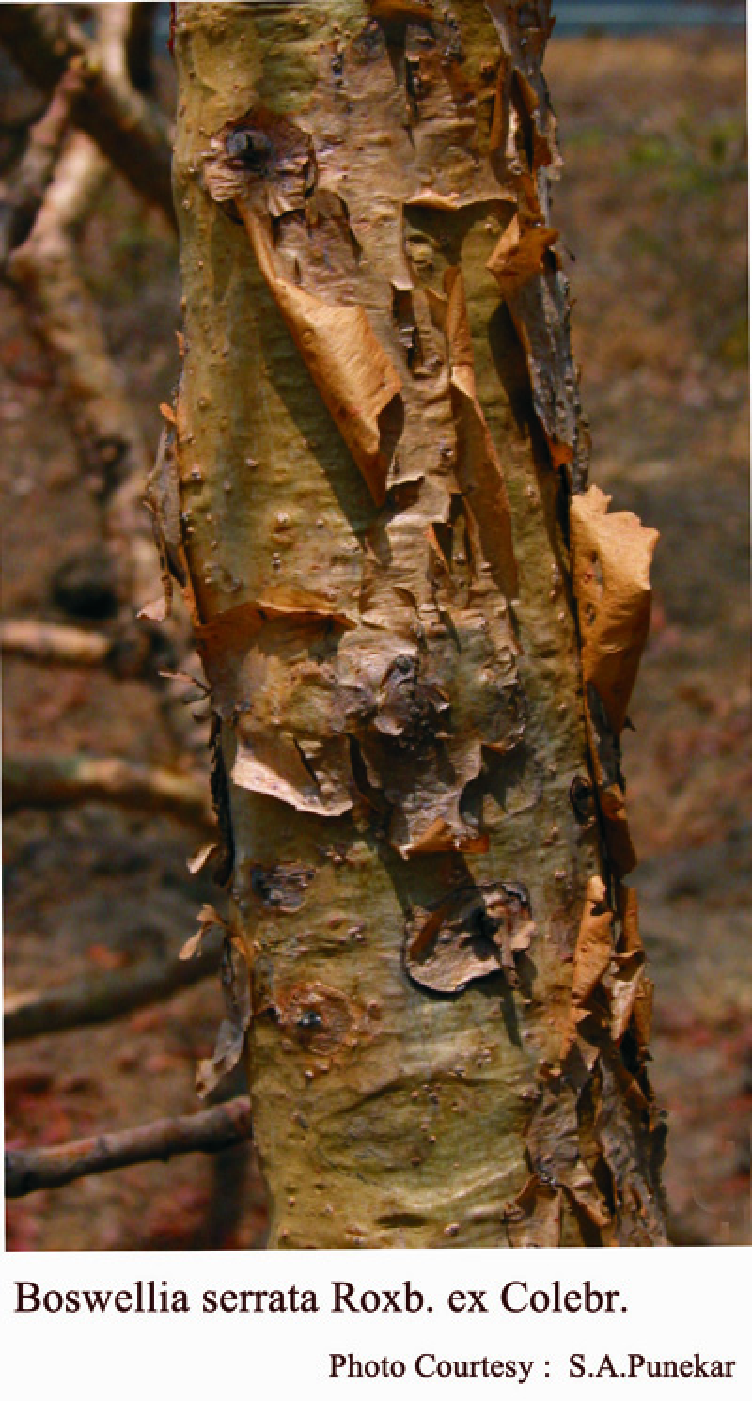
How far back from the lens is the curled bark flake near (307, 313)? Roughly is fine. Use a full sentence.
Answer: The curled bark flake near (307, 313) sits 31 inches from the camera.
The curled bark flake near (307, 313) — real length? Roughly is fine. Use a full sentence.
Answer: In the real world, the longest dimension of the curled bark flake near (307, 313) is about 6 inches.
